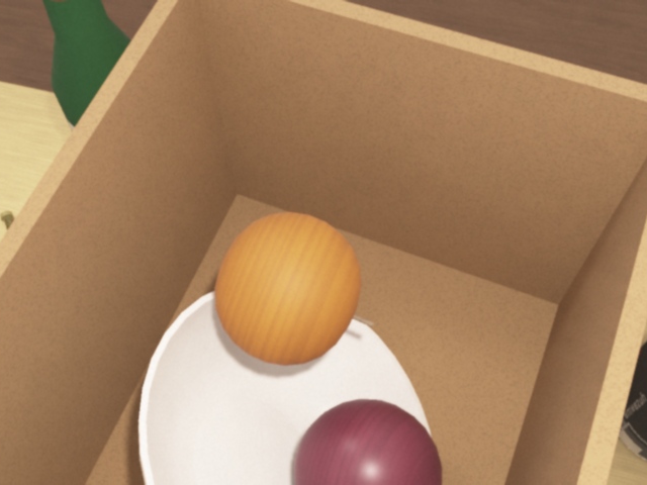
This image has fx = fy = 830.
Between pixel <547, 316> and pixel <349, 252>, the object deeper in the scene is pixel <547, 316>.
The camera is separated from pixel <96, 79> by 47.1 centimetres.
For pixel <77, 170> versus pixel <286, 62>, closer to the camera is pixel <77, 170>.
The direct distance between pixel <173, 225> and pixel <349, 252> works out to 17.1 centimetres.
